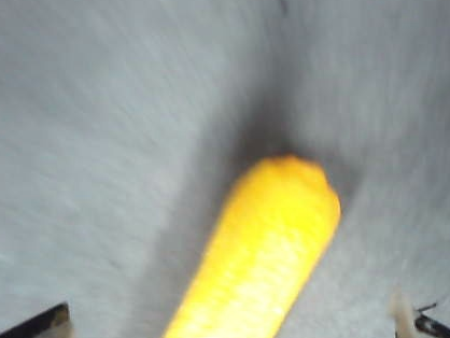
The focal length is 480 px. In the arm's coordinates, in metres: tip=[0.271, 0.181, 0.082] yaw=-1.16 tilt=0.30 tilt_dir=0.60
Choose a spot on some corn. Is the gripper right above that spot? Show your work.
Corn: pixel (239, 309)
Where the gripper would land: (243, 286)
Offset right in the image ≈ -0.002 m
Offset up in the image ≈ -0.009 m
Image right, in the arm's axes = (cos(yaw), sin(yaw)) = (cos(-1.16), sin(-1.16)) = (0.399, -0.917)
Image up, in the arm's axes = (-sin(yaw), cos(yaw)) = (0.917, 0.399)
Move = offset right * image right + offset up * image up = -0.002 * (0.399, -0.917) + (-0.009) * (0.917, 0.399) = (-0.009, -0.002) m
New position = tip + move = (0.271, 0.181) + (-0.009, -0.002) = (0.262, 0.179) m
Length of the move = sqrt((-0.009)^2 + (-0.002)^2) = 0.009 m
Lined up (within 0.02 m)? 0.009 < 0.02, so yes
